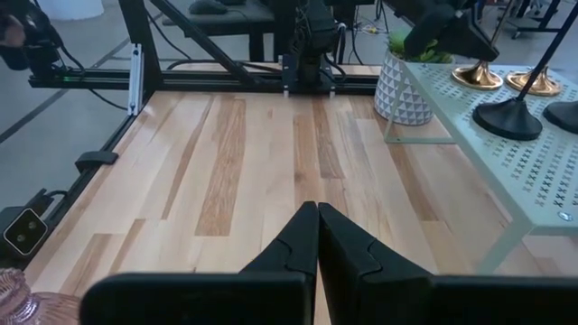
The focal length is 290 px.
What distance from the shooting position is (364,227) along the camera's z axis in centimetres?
40.2

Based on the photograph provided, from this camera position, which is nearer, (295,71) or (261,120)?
(261,120)

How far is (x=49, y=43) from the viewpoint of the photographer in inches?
24.73

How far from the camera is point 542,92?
0.386 metres

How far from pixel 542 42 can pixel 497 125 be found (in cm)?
435.0

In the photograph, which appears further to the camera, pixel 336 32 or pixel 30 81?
pixel 30 81

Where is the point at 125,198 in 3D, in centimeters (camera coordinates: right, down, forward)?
(-23.9, 5.0, 42.4)

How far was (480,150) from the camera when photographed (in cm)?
28.7

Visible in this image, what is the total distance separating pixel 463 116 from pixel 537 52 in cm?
393.8

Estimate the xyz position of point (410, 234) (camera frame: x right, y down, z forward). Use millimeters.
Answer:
(163, 95, 395)

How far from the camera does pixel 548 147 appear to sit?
29.7cm

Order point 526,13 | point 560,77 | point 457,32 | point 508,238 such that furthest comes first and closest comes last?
1. point 526,13
2. point 560,77
3. point 457,32
4. point 508,238

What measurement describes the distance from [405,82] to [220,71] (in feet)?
1.412

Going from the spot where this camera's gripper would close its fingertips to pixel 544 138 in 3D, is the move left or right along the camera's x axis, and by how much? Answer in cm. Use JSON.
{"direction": "right", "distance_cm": 26.1}

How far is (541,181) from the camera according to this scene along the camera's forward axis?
0.839 feet

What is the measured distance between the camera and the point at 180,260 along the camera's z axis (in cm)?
35.4

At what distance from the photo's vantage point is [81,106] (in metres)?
2.123

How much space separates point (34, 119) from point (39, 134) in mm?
207

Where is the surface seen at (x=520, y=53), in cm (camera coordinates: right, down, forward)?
(248.1, -118.2, 312.3)

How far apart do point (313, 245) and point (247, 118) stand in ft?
1.799

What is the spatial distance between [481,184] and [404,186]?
5.13 inches

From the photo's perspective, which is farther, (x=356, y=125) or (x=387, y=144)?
(x=356, y=125)

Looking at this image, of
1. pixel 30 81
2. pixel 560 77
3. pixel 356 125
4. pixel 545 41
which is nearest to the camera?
pixel 560 77

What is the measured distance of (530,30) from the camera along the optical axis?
349.1 cm

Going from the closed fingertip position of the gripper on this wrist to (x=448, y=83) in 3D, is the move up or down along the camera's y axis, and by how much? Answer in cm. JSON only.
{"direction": "up", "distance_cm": 13.1}

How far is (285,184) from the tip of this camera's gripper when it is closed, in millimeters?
351

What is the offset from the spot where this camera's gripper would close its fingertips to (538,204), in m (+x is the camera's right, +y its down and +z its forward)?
(0.191, 0.014, 0.126)
